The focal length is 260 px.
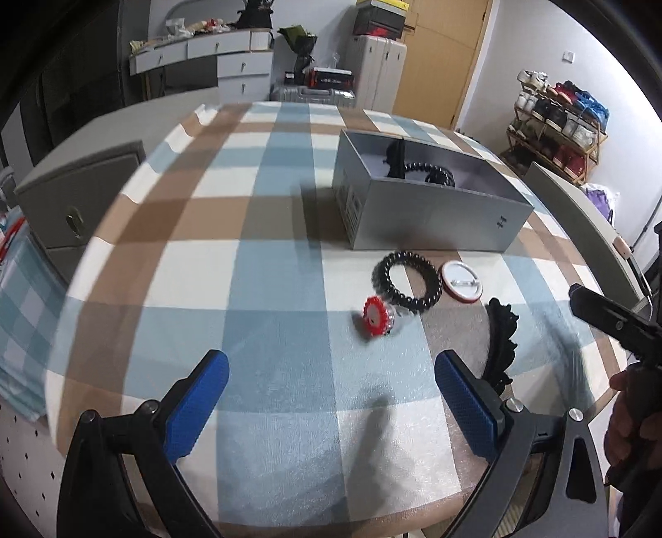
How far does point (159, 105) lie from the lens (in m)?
0.332

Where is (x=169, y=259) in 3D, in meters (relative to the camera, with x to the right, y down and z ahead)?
(-0.124, -0.018, 0.166)

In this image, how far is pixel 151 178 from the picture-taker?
0.228 meters

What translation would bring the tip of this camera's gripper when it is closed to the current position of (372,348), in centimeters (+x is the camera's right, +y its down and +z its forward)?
(2.5, 0.4, 1.7)

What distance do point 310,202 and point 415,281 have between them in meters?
0.118

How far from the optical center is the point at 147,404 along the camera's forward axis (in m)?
0.061

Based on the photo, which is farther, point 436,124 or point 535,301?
point 436,124

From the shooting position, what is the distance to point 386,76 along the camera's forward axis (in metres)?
1.201

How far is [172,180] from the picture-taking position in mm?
233

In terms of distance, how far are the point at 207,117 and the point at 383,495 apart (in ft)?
1.848

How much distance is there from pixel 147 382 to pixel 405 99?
8.152 feet

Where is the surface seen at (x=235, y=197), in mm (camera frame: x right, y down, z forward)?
(-92, -81, 221)

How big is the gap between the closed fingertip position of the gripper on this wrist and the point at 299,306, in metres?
0.040

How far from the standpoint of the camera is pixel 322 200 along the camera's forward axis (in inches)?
9.17

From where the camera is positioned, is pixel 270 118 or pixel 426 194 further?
pixel 270 118

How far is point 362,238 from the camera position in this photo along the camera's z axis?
0.186 m

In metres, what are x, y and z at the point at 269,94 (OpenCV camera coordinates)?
(-0.394, -1.190, 1.248)

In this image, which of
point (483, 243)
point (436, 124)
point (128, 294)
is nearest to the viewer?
point (128, 294)

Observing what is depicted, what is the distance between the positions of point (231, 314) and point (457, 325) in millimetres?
153

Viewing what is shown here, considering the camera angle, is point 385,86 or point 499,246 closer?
point 499,246

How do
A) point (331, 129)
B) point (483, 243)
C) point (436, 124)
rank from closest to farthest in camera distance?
point (483, 243) < point (331, 129) < point (436, 124)

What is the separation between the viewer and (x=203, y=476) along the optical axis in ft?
0.285

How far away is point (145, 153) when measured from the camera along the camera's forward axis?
22.8 centimetres

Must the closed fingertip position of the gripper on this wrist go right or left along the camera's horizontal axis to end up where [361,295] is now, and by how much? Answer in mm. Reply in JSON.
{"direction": "right", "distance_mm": 20}

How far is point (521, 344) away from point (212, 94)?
2.179ft

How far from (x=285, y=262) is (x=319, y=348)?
0.225 feet

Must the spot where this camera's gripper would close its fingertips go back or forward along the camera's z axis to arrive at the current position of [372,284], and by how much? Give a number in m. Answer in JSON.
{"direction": "forward", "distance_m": 0.047}
